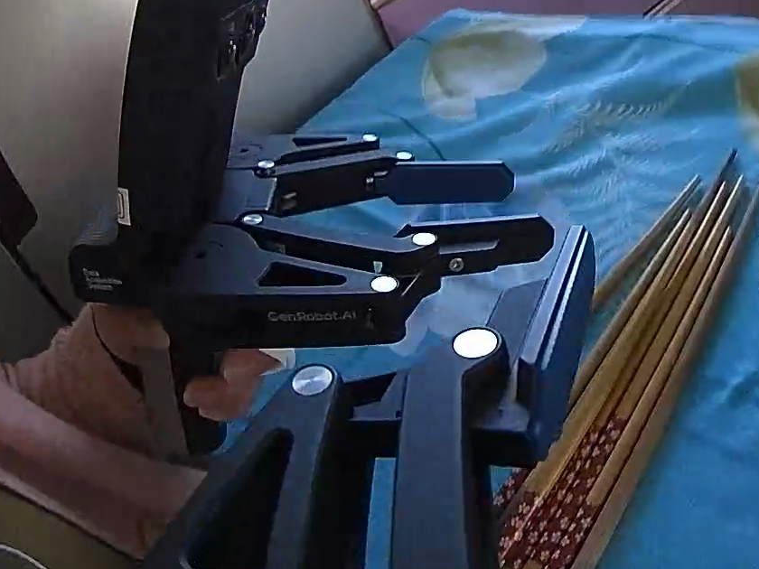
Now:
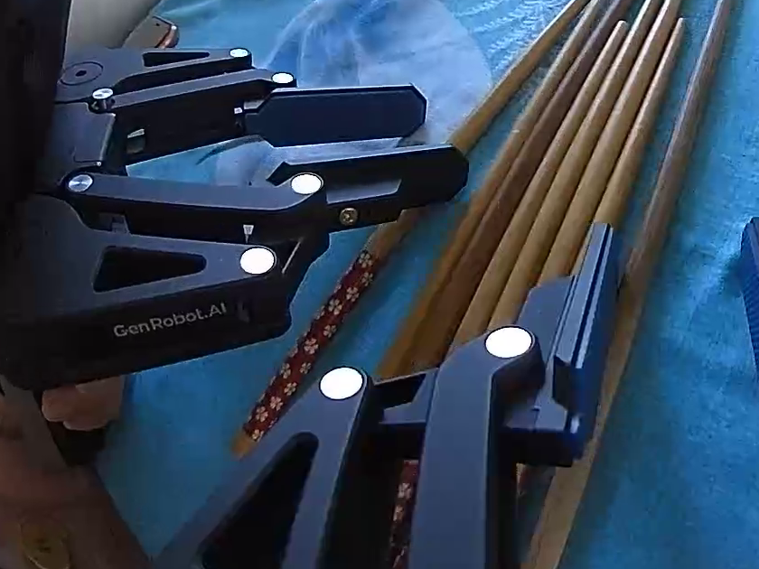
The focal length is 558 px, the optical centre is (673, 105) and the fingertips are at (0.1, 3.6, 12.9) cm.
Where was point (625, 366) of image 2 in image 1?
[657, 444]
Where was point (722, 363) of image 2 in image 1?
[732, 446]
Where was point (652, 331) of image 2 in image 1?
[680, 423]
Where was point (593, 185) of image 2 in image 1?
[660, 344]
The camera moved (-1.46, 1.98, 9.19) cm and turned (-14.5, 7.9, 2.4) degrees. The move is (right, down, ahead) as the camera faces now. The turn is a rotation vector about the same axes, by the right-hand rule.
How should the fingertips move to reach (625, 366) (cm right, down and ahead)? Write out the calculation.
Same point in image 1: (657, 444)
Lens distortion: too large to triangulate
Depth by eye ≈ 11.5 cm
Right of the camera ≈ -1.1 cm
Down from the camera ≈ 5.9 cm
From the fingertips = (right, down, depth) - fingertips = (-1.1, 5.9, 11.5) - (0.1, 3.6, 12.9) = (-1.2, 2.3, -1.4) cm
Between the fingers? maybe
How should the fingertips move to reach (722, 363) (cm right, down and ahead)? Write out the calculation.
Same point in image 1: (732, 446)
Lens distortion: too large to triangulate
Depth by eye ≈ 11.3 cm
Right of the camera ≈ 1.1 cm
Down from the camera ≈ 5.7 cm
From the fingertips = (right, down, depth) - fingertips = (1.1, 5.7, 11.3) - (0.1, 3.6, 12.9) = (1.0, 2.1, -1.6) cm
Between the fingers? maybe
